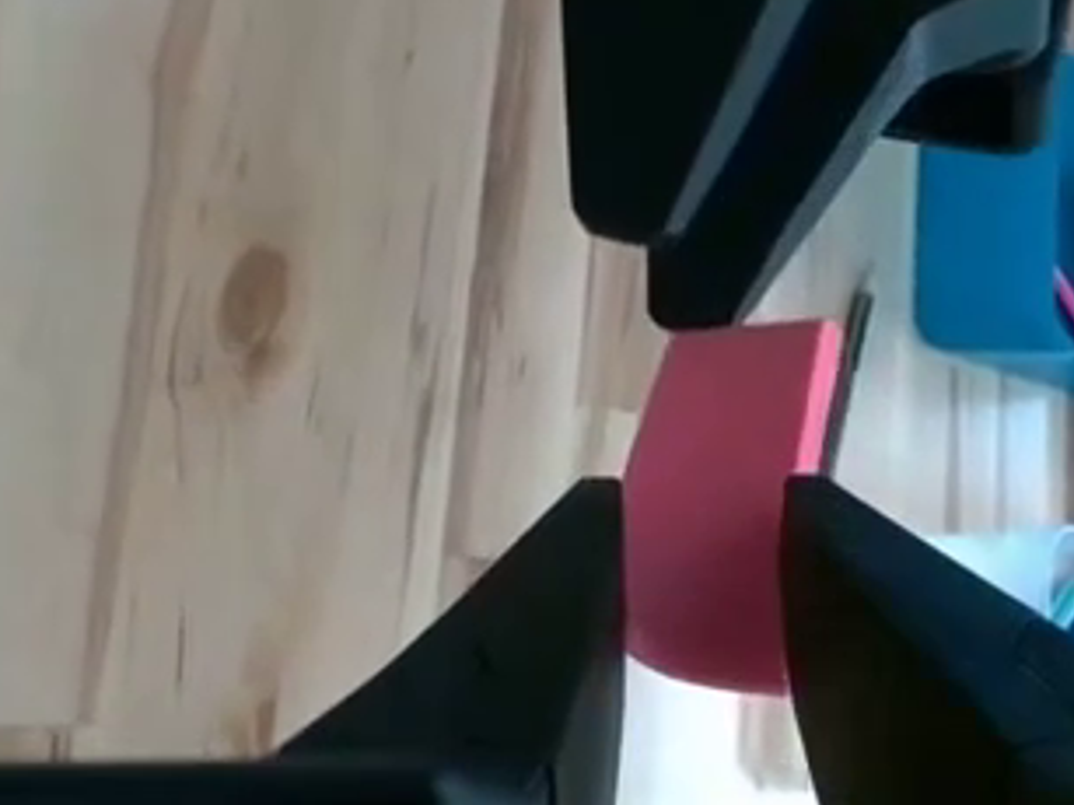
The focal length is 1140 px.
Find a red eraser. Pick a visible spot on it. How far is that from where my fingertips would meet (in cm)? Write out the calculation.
Where the fingertips would meet: pixel (715, 524), depth ≈ 10.9 cm
Red eraser: pixel (736, 418), depth ≈ 11.3 cm
Ahead = object depth - fingertip depth = 11.3 - 10.9 = 0.4 cm
Right of the fingertips ≈ 0.2 cm
Down from the fingertips ≈ -1.0 cm
Distance = √(ahead² + right² + down²) = √(0.4² + 0.2² + (-1.0)²) = 1.1 cm
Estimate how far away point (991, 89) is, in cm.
16.0
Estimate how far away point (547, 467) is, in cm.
34.4
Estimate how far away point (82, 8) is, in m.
0.259
